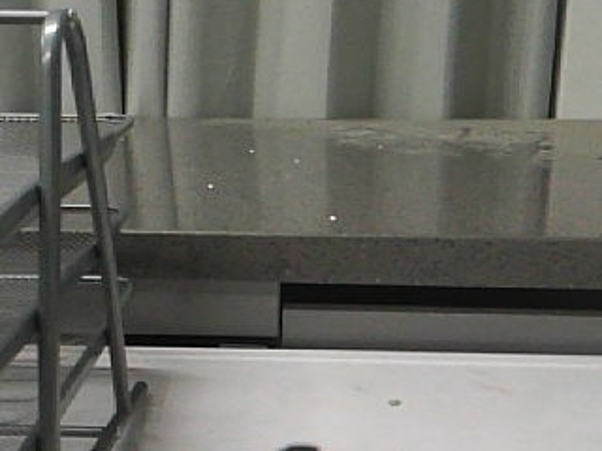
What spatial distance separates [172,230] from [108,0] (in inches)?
24.98

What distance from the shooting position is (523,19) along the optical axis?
1202 millimetres

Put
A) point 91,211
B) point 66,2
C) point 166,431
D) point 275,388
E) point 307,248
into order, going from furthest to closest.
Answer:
point 66,2, point 307,248, point 275,388, point 166,431, point 91,211

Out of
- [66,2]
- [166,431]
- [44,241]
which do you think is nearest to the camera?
[44,241]

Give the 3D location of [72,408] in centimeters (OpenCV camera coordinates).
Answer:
(-14.6, 11.7, 58.3)

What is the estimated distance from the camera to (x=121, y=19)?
4.092 ft

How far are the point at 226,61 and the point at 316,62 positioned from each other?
0.416ft

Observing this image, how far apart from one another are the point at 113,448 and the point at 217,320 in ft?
0.563

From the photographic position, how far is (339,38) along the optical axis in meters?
1.222

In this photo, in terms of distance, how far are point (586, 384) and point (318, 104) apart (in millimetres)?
671

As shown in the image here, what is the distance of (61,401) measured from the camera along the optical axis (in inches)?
17.72

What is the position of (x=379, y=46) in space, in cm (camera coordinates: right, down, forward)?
(10.5, -24.1, 126.9)

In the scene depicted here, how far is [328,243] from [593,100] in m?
0.672

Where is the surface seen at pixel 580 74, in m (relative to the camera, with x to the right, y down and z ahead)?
(0.354, -0.191, 1.208)

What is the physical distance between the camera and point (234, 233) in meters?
0.676

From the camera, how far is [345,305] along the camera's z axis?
2.296 feet

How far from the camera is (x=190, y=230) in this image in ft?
2.250

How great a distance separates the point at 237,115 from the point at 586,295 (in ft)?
2.298

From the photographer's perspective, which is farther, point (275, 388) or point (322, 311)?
point (322, 311)

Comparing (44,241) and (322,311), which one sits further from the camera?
(322,311)

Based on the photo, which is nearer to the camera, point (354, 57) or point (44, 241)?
point (44, 241)

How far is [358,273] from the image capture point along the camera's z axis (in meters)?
0.678

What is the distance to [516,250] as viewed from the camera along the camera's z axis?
26.33 inches
